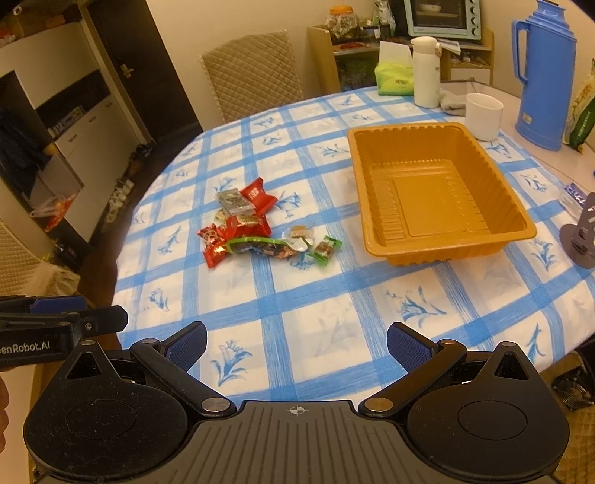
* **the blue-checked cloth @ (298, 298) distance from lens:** 13.4in.
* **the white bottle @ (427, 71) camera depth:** 19.4in.
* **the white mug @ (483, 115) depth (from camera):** 15.9in.
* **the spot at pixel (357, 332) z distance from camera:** 11.6in.
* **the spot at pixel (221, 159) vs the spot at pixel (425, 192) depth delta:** 8.2in.
